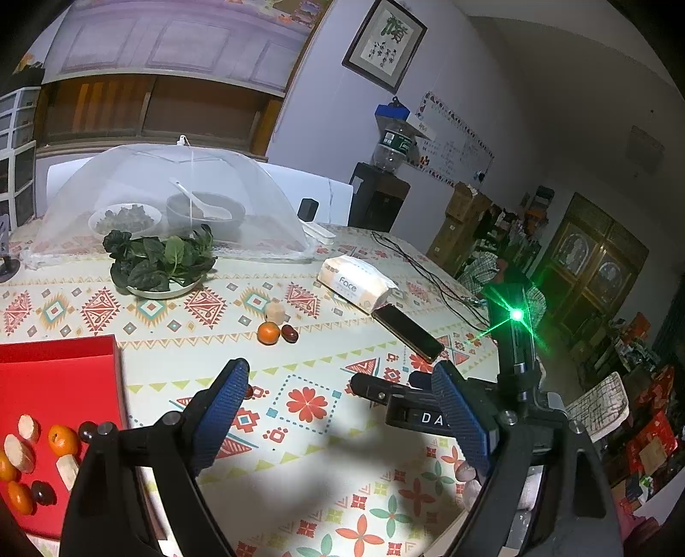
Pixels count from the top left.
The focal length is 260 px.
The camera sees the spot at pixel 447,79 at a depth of 1585 millimetres.
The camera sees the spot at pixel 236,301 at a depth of 423 millimetres.
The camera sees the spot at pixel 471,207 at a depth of 2505 millimetres.
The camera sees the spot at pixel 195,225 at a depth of 431 millimetres.
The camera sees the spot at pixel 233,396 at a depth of 99 millimetres.
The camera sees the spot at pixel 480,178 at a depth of 2732 millimetres.
